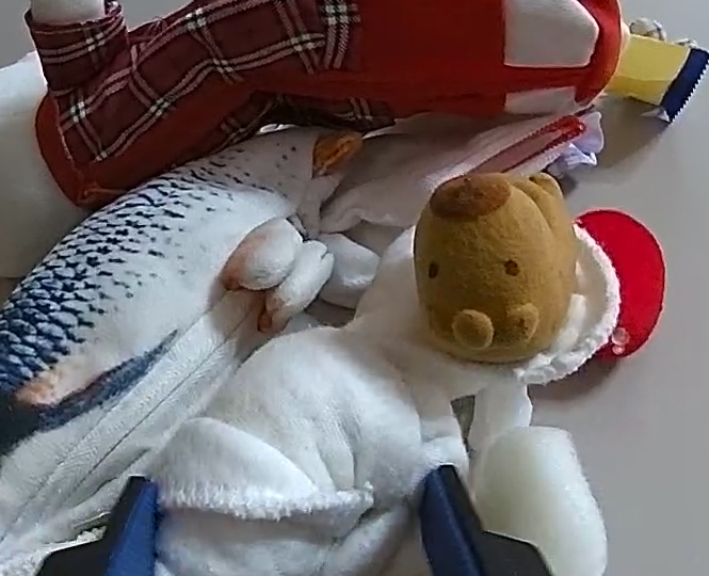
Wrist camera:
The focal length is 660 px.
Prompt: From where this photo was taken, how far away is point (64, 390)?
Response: 0.135 meters.

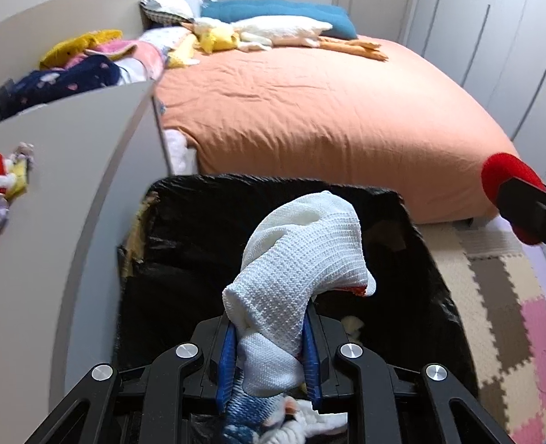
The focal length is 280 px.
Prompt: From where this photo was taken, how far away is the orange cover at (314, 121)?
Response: 0.832 meters.

